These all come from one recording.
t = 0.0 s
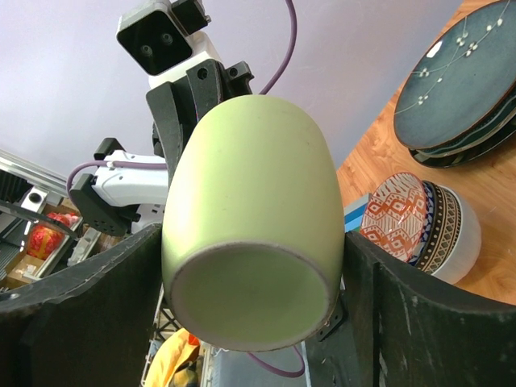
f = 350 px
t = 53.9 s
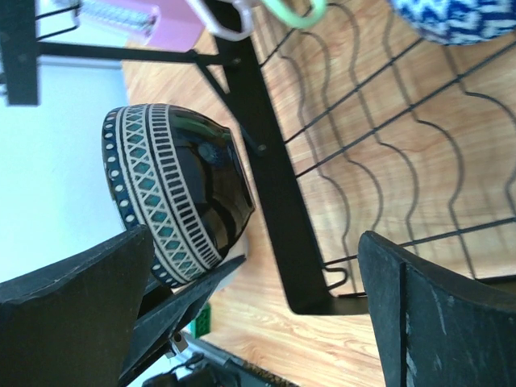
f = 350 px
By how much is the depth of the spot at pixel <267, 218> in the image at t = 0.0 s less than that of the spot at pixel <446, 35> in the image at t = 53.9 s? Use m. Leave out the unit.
0.087
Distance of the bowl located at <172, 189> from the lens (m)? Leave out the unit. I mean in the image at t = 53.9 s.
0.164
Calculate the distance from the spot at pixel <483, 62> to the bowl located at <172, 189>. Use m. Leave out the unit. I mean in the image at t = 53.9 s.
0.209
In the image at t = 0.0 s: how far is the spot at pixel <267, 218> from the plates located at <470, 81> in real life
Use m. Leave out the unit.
0.464
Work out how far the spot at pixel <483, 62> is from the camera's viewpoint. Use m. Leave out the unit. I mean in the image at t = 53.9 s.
0.215
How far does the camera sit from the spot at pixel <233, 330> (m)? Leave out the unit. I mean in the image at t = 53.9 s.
0.575
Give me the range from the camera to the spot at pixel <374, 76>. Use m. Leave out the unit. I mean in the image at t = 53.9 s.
0.284
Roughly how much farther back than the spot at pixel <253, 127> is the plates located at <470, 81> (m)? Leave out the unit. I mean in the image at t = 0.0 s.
0.310
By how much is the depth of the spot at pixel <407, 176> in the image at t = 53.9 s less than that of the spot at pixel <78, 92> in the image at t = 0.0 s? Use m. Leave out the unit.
0.479
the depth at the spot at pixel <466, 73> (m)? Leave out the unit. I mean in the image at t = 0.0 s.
0.458
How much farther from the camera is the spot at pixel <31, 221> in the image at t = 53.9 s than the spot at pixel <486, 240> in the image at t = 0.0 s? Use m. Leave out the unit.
0.431
